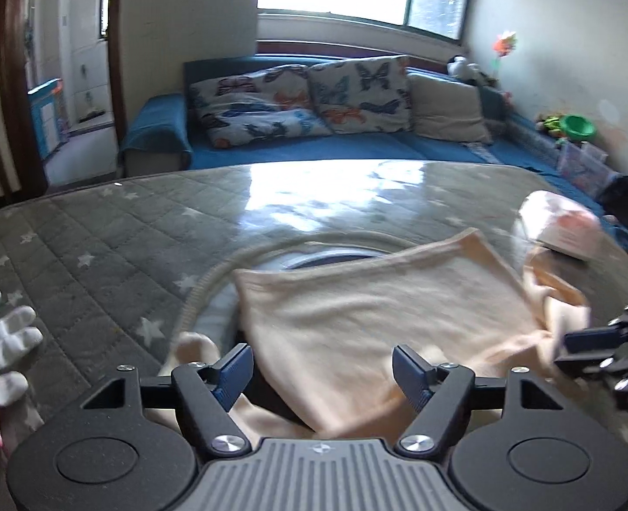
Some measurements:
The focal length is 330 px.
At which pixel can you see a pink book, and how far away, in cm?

not in frame

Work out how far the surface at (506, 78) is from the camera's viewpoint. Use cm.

210.4

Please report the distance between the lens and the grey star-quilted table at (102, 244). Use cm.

31.0

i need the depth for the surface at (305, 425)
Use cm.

19.2

